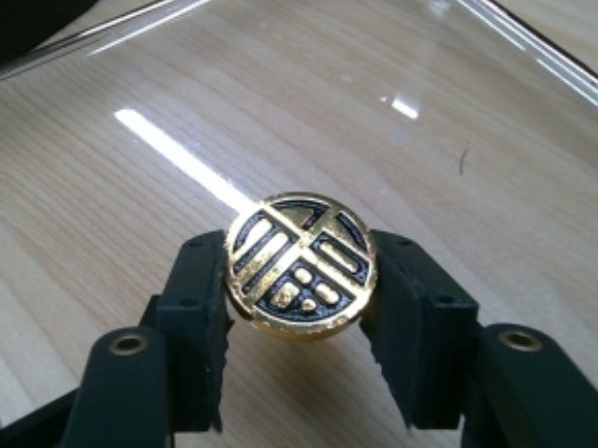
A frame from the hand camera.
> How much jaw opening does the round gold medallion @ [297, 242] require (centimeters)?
3.0 cm
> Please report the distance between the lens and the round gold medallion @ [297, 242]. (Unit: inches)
3.7 in
